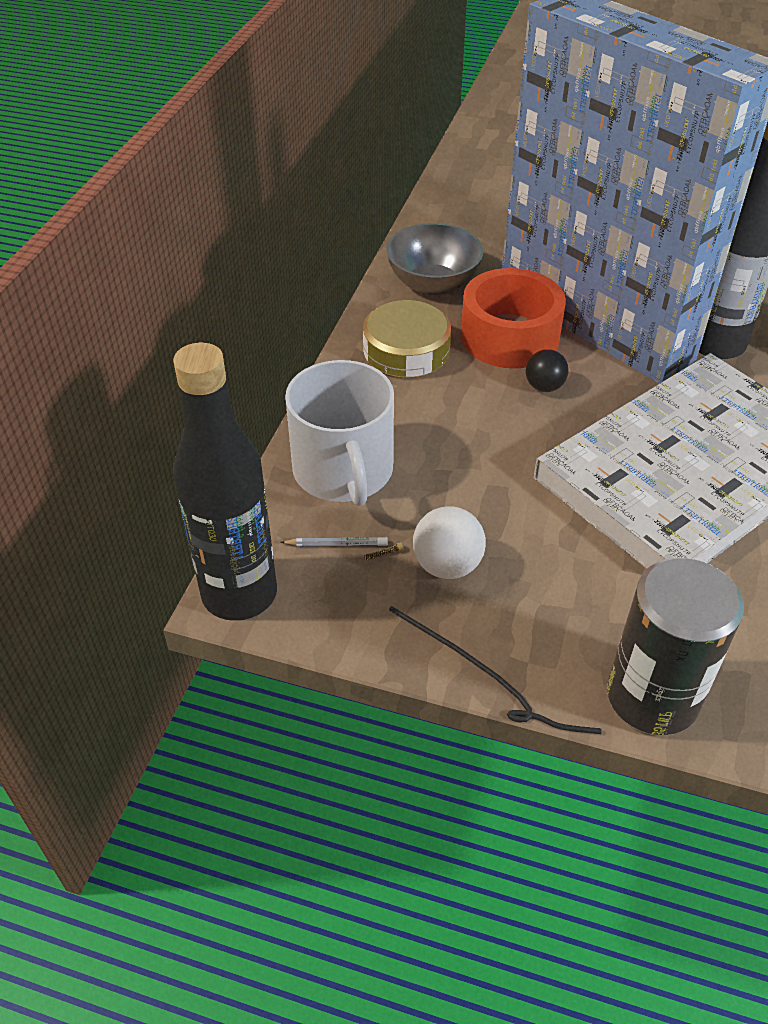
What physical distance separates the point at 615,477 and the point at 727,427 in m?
0.124

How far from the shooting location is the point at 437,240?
1.066 meters

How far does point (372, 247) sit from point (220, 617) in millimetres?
1351

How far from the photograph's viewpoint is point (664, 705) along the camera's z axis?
25.84 inches

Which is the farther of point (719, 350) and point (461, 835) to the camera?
point (461, 835)

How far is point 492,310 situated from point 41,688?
2.078 feet

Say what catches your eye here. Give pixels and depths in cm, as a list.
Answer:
- ball (547, 370): 90.5 cm
- bolt (385, 551): 79.4 cm

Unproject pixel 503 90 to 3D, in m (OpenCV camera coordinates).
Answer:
(0.165, -0.581, 1.360)

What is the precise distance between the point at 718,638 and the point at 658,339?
39.6 centimetres

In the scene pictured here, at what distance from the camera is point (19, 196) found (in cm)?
248.5

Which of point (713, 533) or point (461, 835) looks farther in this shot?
point (461, 835)

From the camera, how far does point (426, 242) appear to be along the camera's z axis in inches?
41.99

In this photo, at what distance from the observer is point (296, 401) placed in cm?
83.6

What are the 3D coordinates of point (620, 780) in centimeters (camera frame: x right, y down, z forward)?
(33.9, 38.5, 141.3)

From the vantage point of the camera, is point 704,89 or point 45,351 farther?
point 45,351

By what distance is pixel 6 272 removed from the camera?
877mm

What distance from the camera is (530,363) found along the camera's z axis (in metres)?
0.916

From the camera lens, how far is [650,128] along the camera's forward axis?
0.806 meters
